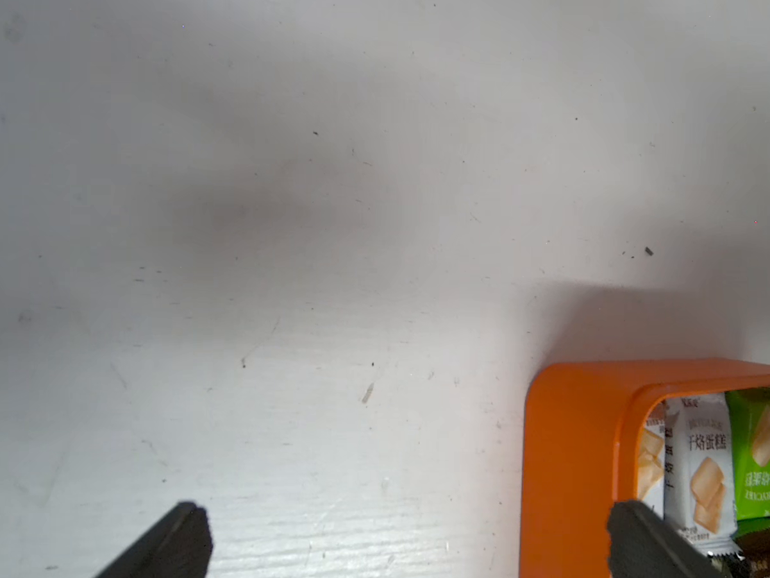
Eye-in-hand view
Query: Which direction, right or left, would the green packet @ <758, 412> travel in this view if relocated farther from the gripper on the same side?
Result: Right
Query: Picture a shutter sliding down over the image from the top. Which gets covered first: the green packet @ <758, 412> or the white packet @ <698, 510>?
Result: The green packet
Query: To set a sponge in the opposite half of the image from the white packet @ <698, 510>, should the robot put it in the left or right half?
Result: Left
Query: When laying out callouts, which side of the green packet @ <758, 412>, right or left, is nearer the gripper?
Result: Left
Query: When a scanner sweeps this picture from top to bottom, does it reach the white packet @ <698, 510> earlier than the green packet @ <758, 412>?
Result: No
